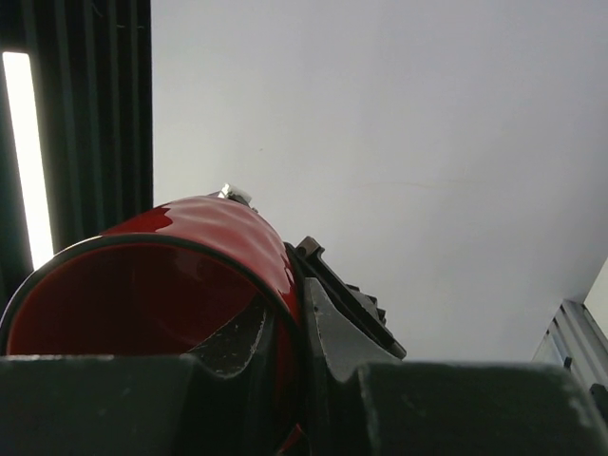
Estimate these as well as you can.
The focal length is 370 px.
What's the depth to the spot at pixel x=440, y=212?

The depth is 0.710 metres.

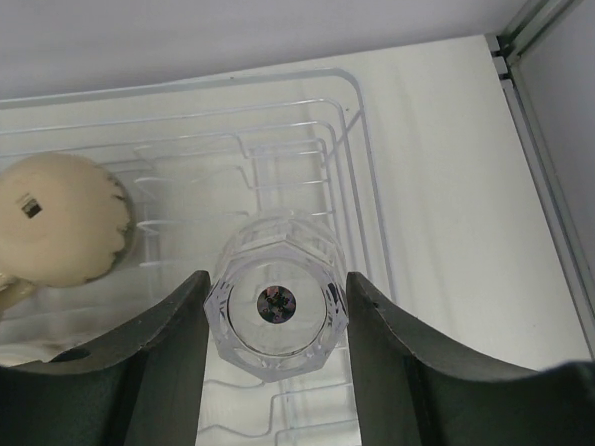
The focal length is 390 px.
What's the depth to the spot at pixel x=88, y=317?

The depth is 0.346 metres.

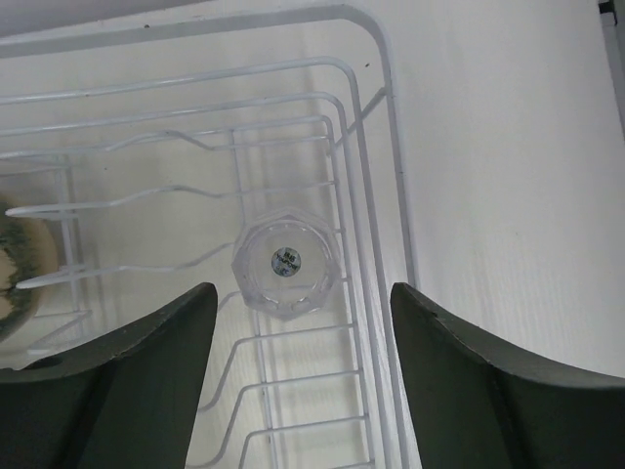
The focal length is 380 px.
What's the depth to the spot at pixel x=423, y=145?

The depth is 0.264 metres.

